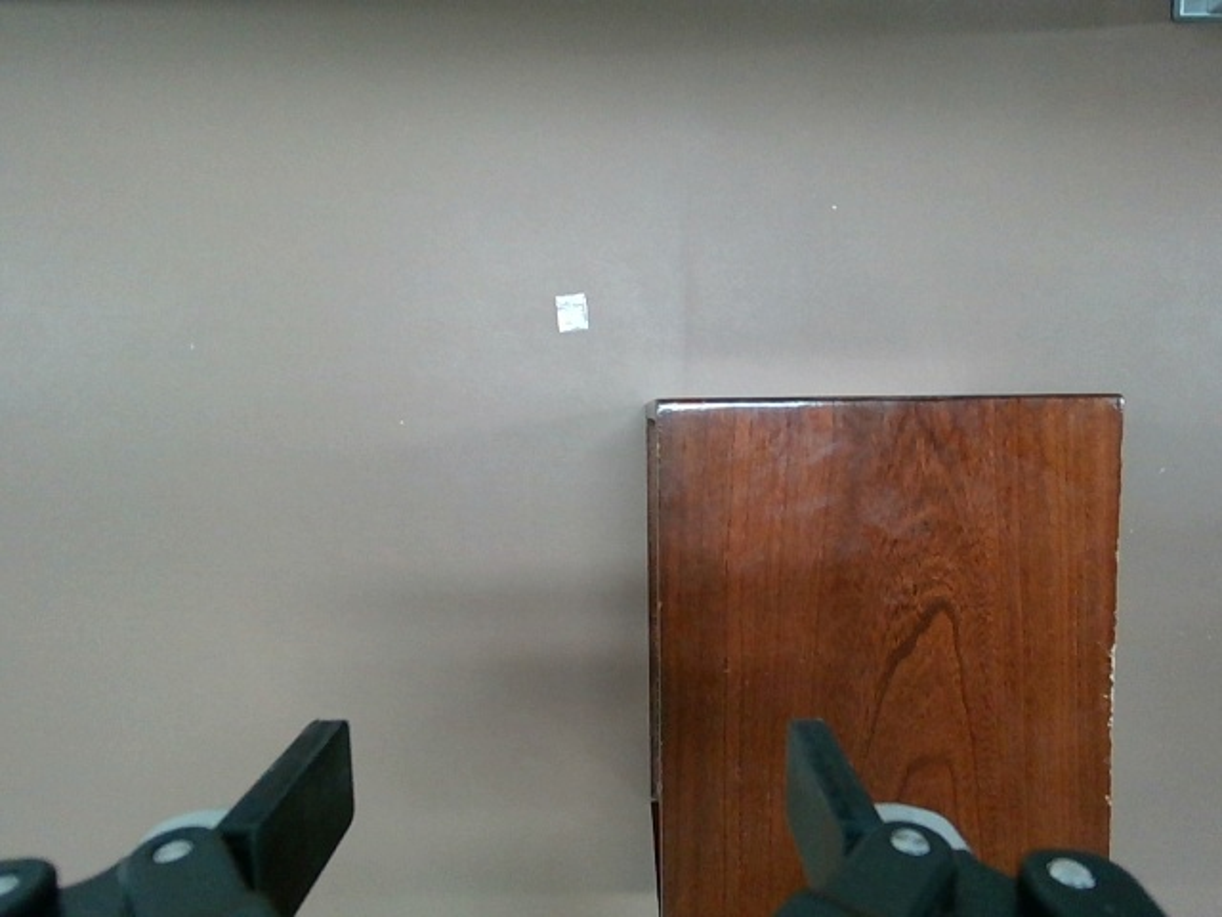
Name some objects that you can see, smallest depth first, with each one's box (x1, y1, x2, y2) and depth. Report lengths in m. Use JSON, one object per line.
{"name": "brown wooden box", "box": [647, 395, 1121, 917], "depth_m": 0.406}
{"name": "small white paper square", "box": [556, 292, 588, 332], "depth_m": 0.602}

